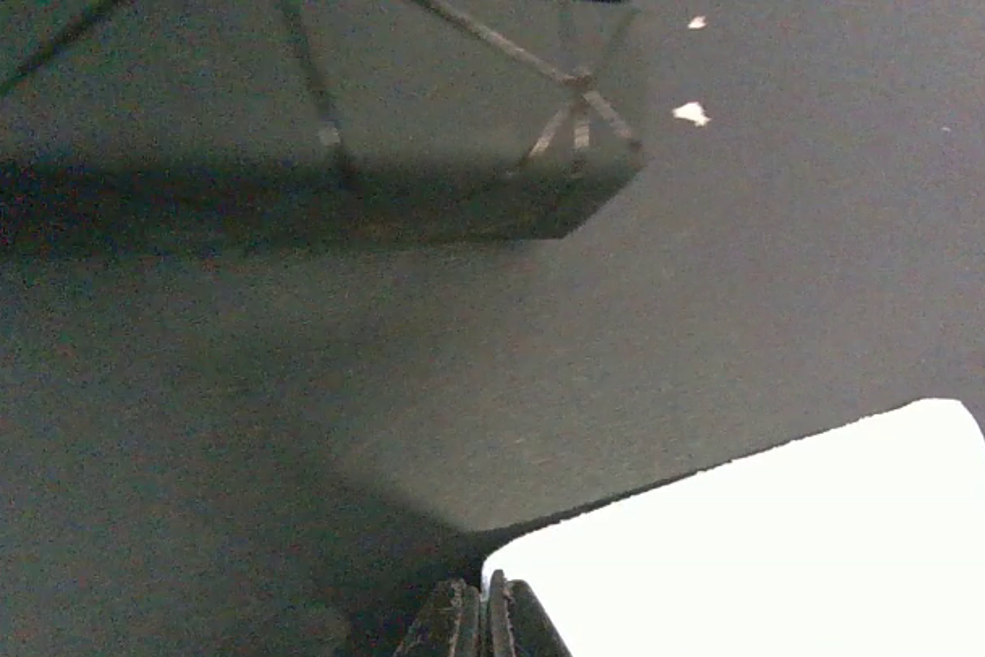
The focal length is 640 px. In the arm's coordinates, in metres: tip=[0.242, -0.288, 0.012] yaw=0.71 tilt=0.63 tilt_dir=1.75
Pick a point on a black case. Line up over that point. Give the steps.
Black case: at (154, 122)
Going straight down, the gripper lands at: (477, 607)
Gap right in the image ≈ -0.044 m
Gap up in the image ≈ 0.056 m
Image right, in the arm's axes = (cos(yaw), sin(yaw)) = (cos(0.71), sin(0.71)) = (0.758, 0.652)
Image up, in the arm's axes = (-sin(yaw), cos(yaw)) = (-0.652, 0.758)
Move = gap right × image right + gap up × image up = -0.044 × (0.758, 0.652) + 0.056 × (-0.652, 0.758) = (-0.070, 0.014) m
Goal = tip + move = (0.242, -0.288) + (-0.070, 0.014) = (0.172, -0.274) m
Distance to move = √((-0.070)² + 0.014²) = 0.071 m
Lined up to begin with (within 0.02 m)? 0.071 ≥ 0.02, so no
